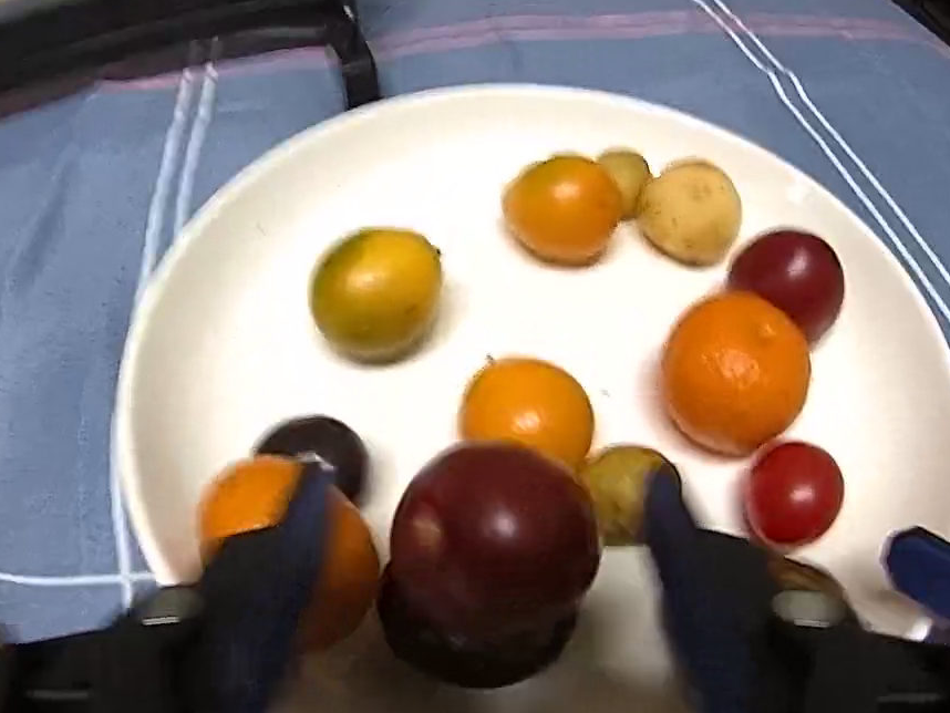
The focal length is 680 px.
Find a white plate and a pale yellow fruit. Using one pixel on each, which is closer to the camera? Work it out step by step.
White plate: pixel (228, 354), depth ≈ 20.2 cm
Pale yellow fruit: pixel (690, 209), depth ≈ 22.9 cm
Compare the depths: 20.2 < 22.9
Closer: white plate
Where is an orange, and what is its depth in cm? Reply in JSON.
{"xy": [733, 354], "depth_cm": 17.3}
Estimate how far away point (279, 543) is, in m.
0.093
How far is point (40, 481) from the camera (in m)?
0.179
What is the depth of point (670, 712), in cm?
13.9
